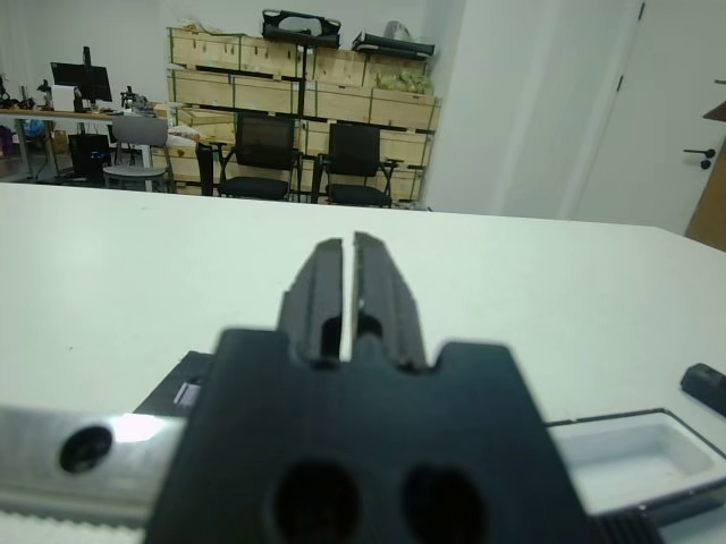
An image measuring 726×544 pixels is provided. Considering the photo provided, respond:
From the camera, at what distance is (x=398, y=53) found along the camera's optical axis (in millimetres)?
2761

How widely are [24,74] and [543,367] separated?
175.84 inches

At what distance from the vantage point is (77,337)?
0.224 m

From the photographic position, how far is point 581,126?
288.5 centimetres

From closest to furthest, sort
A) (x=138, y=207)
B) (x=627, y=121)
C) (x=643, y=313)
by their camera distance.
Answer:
(x=643, y=313) < (x=138, y=207) < (x=627, y=121)

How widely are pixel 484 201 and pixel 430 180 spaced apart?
56.3 centimetres

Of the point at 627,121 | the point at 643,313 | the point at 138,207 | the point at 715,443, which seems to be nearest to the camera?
the point at 715,443

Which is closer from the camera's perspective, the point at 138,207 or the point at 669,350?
the point at 669,350

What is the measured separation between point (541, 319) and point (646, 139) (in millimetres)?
3146

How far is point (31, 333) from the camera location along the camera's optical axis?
222mm

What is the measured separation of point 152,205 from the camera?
0.523 meters

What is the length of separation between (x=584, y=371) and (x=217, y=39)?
10.436 feet

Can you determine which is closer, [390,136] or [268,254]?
[268,254]

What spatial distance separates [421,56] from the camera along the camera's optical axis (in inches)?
110.01

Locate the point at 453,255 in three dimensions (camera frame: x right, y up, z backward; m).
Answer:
(0.148, 0.024, -0.450)

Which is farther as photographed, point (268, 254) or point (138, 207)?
point (138, 207)

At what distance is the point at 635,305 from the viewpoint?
0.362 metres

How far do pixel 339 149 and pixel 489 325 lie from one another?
8.594ft

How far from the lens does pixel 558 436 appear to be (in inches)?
6.35

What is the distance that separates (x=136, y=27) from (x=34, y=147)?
151.5 cm

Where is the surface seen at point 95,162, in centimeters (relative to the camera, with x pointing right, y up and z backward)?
(-217.9, 98.0, -293.3)

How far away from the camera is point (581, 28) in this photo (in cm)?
260.8

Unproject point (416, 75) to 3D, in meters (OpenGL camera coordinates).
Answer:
(0.631, 1.700, -2.862)
